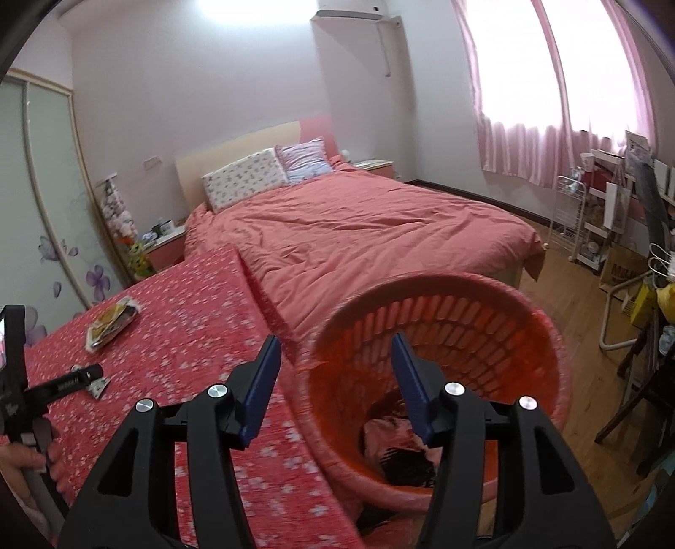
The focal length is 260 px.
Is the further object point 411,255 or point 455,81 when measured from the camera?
point 455,81

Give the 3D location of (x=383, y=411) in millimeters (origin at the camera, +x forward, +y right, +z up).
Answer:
(380, 74, -223)

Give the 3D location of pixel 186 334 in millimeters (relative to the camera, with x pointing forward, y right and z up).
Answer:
(284, -192, -75)

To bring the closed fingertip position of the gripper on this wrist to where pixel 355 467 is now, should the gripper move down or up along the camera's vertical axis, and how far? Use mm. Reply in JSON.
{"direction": "down", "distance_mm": 106}

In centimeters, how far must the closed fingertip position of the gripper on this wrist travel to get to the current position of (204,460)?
9.1

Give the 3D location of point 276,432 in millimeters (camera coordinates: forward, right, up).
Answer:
(167, -47, -119)

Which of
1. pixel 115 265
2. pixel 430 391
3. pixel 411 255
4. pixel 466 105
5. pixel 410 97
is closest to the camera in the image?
pixel 430 391

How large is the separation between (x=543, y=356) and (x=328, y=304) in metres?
0.538

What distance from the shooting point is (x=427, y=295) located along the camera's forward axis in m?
0.321

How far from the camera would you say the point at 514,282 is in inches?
39.11

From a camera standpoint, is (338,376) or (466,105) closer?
(338,376)

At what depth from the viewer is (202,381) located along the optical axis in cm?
21.8

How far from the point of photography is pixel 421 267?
737 millimetres

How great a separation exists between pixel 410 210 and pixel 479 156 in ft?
5.225

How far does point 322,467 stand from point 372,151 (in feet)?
9.373

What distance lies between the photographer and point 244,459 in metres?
0.149

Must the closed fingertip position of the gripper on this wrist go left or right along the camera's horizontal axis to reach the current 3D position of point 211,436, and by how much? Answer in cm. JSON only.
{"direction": "left", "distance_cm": 3.5}

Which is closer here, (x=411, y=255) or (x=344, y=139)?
(x=411, y=255)

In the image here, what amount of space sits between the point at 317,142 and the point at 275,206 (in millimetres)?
952

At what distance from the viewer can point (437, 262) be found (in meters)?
0.747

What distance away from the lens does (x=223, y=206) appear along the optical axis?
1802 mm

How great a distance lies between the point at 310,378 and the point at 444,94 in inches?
112.82

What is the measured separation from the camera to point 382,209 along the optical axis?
3.983ft

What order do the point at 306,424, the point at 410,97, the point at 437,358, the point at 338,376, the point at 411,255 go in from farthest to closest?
the point at 410,97, the point at 411,255, the point at 437,358, the point at 338,376, the point at 306,424

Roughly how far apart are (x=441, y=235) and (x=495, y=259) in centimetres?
21.3

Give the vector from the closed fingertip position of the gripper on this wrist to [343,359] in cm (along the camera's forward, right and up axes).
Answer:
(16.3, 0.5, -6.1)

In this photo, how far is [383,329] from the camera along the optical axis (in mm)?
338
